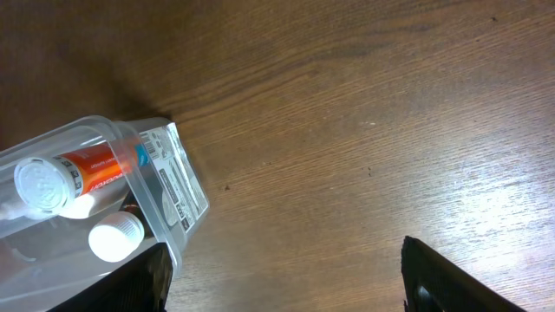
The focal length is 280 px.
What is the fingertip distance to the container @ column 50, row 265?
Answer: Something like 40.9 centimeters.
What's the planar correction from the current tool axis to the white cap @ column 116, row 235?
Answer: Move the gripper 10.5 centimeters left and 5.4 centimeters down.
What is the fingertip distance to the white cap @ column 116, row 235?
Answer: Something like 14.0 centimeters.
